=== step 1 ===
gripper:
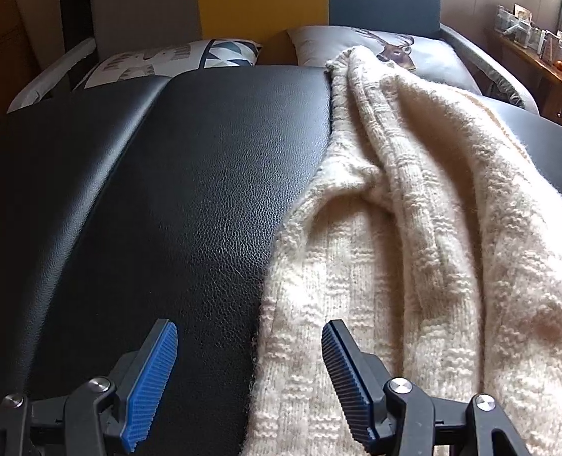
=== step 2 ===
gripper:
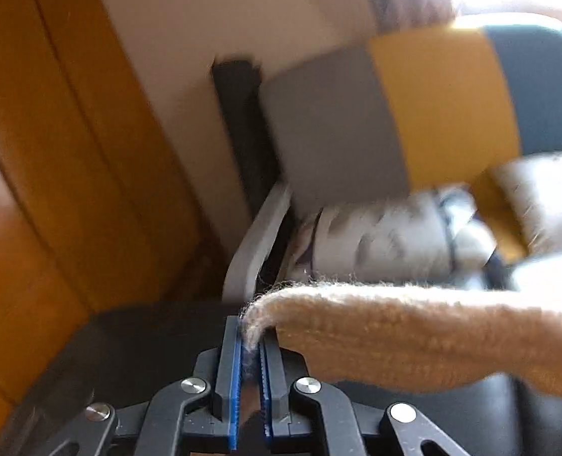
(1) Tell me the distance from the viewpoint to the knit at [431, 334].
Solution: Approx. 10.5 cm
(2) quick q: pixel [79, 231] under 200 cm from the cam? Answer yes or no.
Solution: Yes
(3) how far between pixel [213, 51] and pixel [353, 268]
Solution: Approx. 93.8 cm
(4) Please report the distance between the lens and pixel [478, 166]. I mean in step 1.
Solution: Approx. 16.2 cm
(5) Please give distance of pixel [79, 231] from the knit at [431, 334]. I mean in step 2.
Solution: Approx. 94.2 cm
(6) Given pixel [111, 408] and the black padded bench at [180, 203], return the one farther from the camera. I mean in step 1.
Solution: The black padded bench at [180, 203]
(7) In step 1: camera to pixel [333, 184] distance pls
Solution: Approx. 22.2 cm
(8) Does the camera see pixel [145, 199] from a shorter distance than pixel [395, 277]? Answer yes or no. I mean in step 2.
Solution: No
